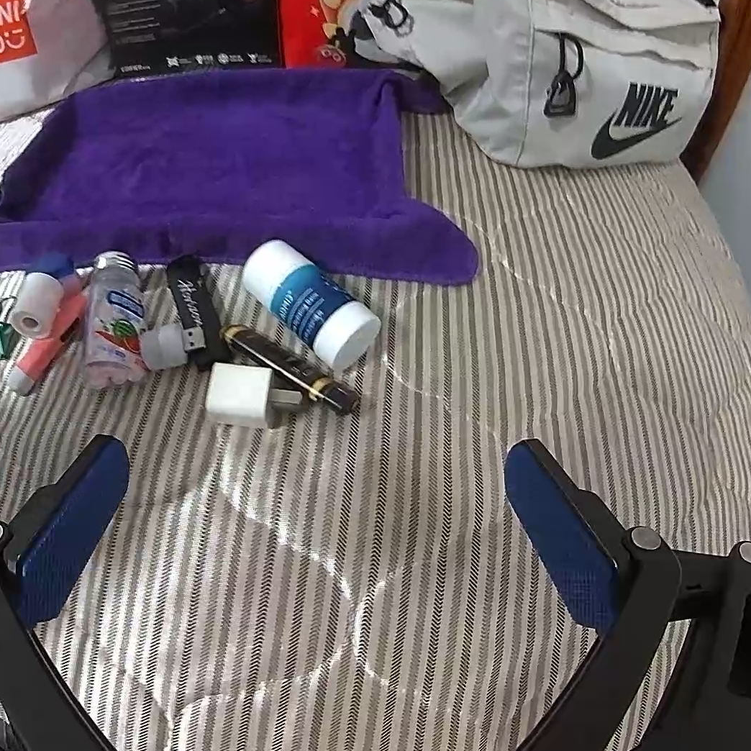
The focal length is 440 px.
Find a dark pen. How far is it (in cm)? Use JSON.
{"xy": [291, 370], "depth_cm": 21.9}
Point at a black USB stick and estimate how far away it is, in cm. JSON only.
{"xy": [194, 316], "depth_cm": 24.7}
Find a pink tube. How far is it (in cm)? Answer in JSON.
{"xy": [39, 360], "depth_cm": 23.5}
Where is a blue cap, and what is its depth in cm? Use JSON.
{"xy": [52, 265], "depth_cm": 24.7}
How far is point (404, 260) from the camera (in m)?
0.259
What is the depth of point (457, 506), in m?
0.194
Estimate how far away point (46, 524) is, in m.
0.067
